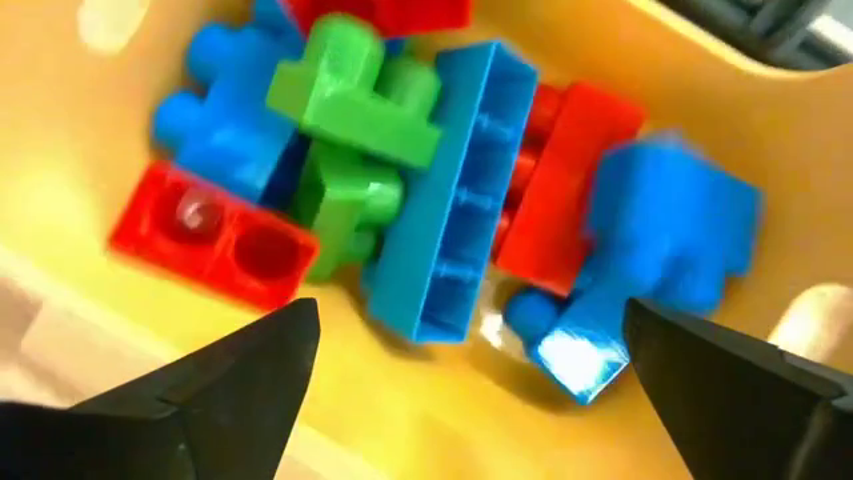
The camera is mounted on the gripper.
**If the image were wrongly displayed as its mirror image, which way would one look from the blue block at (424, 275) to find the blue brick at (227, 138), right or left?**
right

**To keep a tool well away from the blue brick at (227, 138), on which side of the blue block at (424, 275) should it wait, right or left in the image?**
right

**Viewed upside down, would the blue brick at (227, 138) look higher in the photo than the small red block at (191, 228)?**
no

**To reach the small red block at (191, 228) from the image centre, should the gripper move towards or away from the image's right edge?**
away from

